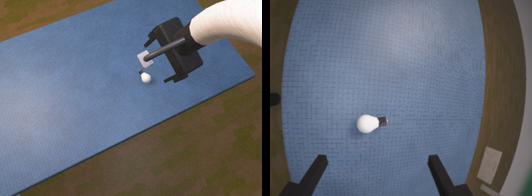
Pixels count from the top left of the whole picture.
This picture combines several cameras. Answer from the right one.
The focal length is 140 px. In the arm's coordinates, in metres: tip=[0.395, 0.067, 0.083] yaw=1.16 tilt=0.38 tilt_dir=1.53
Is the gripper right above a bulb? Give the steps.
Bulb: pixel (370, 123)
Going straight down, the gripper lands at: (357, 130)
Error right in the picture ~ 0.017 m
Error up in the picture ~ 0.018 m
Picture right, in the arm's axes = (cos(yaw), sin(yaw)) = (cos(1.16), sin(1.16)) = (0.399, 0.917)
Picture up, in the arm's axes = (-sin(yaw), cos(yaw)) = (-0.917, 0.399)
Move = error right * picture right + error up * picture up = 0.017 * (0.399, 0.917) + 0.018 * (-0.917, 0.399) = (-0.010, 0.023) m
Goal = tip + move = (0.395, 0.067) + (-0.010, 0.023) = (0.385, 0.090) m
Length of the move = sqrt((-0.010)**2 + 0.023**2) = 0.025 m
Lined up (within 0.02 m)? 0.025 >= 0.02, so no
